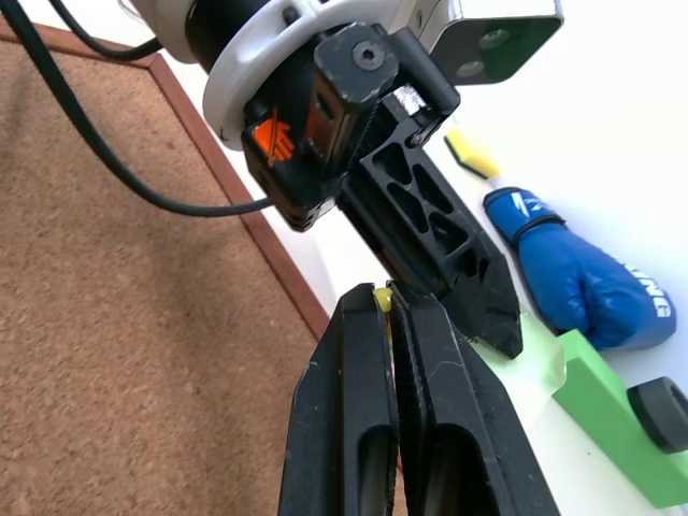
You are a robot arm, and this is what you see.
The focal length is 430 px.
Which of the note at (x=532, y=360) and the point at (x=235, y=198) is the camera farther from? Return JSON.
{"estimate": "point at (x=235, y=198)"}
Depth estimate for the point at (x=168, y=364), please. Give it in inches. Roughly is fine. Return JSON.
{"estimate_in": 6}
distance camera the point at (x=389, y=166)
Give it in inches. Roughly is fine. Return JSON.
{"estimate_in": 5}
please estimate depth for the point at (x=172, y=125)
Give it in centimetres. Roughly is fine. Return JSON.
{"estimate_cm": 25}
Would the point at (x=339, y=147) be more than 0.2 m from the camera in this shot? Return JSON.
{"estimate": false}
